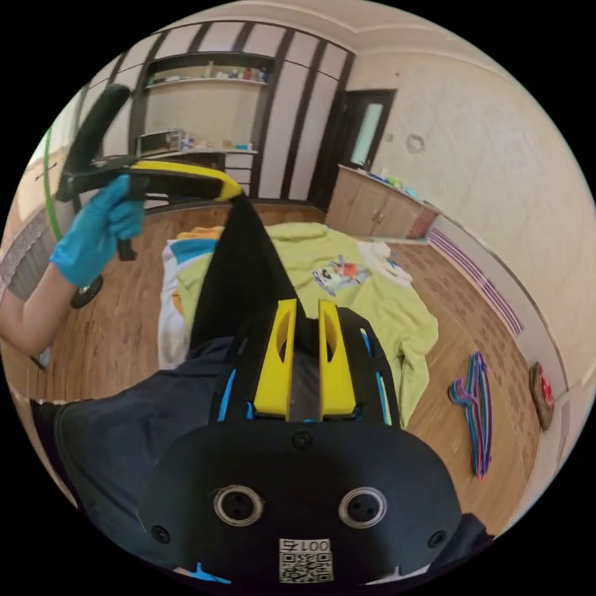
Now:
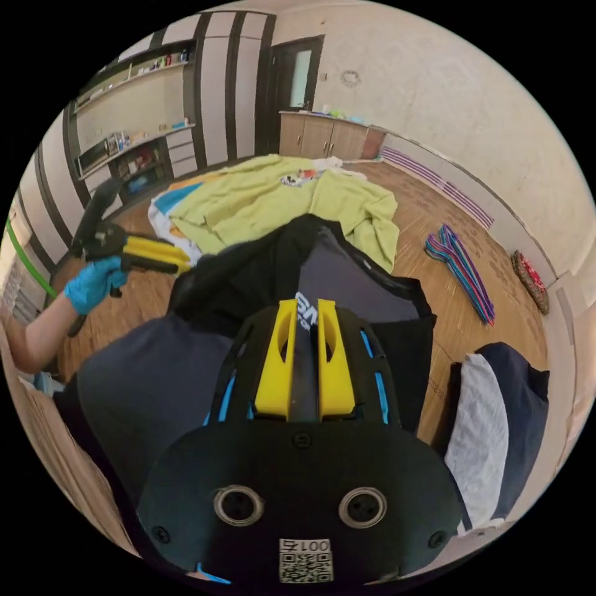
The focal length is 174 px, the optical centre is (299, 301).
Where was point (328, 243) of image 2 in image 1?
hidden
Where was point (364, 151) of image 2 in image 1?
[413, 230]
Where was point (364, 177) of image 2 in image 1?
[408, 279]
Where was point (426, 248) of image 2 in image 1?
[450, 391]
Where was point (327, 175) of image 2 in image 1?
[370, 284]
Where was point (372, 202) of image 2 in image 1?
[411, 333]
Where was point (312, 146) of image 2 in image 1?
[362, 211]
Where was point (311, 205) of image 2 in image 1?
hidden
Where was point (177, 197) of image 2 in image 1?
[196, 249]
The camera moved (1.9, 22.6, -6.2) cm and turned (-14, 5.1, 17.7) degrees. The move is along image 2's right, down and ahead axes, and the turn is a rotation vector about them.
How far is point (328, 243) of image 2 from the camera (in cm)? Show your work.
Same point in image 1: hidden, so can't triangulate
Depth ≈ 40.8 cm
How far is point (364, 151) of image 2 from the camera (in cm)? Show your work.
Same point in image 1: (413, 230)
Lens distortion: too large to triangulate
Depth ≈ 130.7 cm
